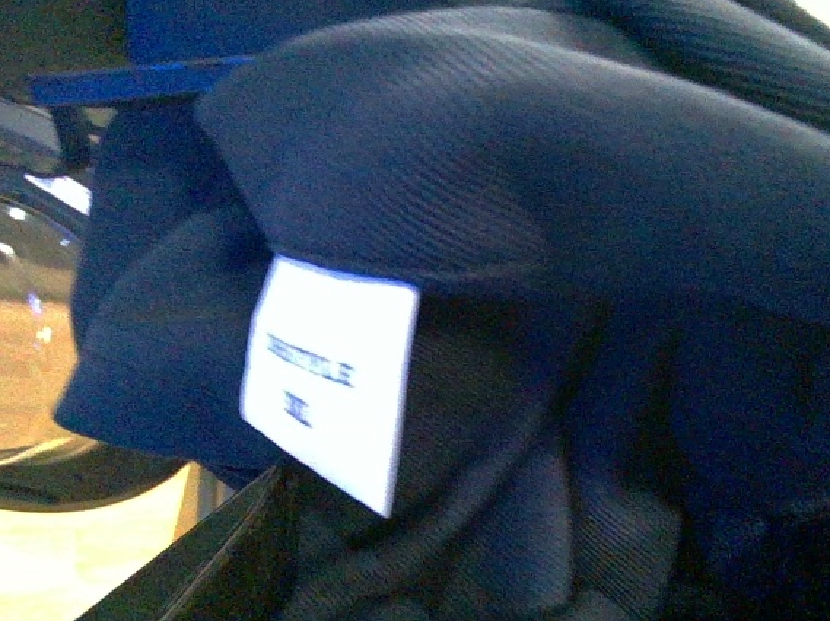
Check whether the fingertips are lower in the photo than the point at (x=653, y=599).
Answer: no
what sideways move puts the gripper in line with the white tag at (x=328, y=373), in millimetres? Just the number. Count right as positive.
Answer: -25
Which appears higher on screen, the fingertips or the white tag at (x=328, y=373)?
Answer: the white tag at (x=328, y=373)
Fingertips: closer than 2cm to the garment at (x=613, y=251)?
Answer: no
